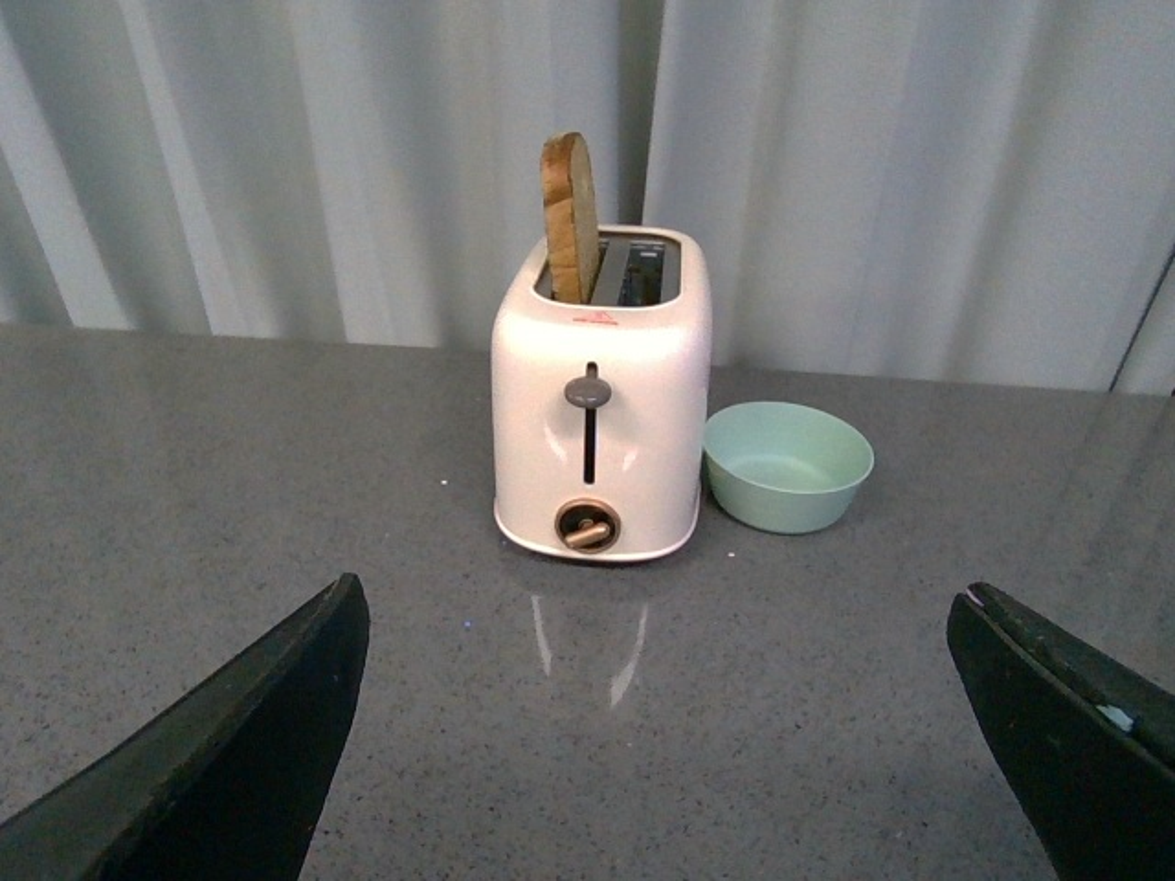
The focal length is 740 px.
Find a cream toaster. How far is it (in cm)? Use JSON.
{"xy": [601, 380], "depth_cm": 37.4}
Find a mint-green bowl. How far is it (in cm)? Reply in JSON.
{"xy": [790, 467], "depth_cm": 56.5}
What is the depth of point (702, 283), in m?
0.449
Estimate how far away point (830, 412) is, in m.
0.664
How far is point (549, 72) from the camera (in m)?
0.578
